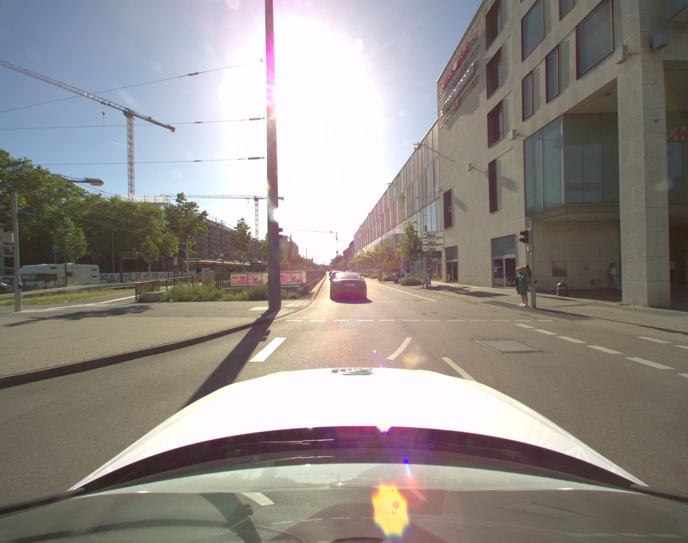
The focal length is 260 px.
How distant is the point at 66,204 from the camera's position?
173ft

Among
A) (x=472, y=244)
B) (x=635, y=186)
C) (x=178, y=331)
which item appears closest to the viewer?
(x=178, y=331)

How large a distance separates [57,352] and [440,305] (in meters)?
11.6

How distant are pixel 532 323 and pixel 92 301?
63.2 ft

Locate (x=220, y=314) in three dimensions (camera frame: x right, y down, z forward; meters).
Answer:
(-4.31, 1.49, 8.66)

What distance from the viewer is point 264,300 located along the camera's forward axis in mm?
13489

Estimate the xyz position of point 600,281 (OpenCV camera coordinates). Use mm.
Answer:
(15369, 700, 15742)

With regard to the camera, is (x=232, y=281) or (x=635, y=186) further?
(x=232, y=281)

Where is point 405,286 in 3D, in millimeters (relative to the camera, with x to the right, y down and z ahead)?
(5576, 1598, 25267)

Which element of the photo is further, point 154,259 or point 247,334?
point 154,259

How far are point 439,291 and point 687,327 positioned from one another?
482 inches

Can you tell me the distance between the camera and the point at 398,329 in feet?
21.6

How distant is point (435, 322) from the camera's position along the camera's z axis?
7.48 m

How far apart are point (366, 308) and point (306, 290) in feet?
24.4

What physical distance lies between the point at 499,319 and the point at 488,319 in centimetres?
41

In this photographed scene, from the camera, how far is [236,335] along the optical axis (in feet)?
19.9

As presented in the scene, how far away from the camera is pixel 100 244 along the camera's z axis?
4929 cm

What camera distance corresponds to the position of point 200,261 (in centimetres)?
3340

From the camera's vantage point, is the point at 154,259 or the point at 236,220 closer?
the point at 236,220

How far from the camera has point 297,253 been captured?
6540 cm

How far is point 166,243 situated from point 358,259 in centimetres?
4405

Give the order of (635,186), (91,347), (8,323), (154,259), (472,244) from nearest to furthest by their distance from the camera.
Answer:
(91,347)
(8,323)
(635,186)
(472,244)
(154,259)

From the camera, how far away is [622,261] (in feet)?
34.1
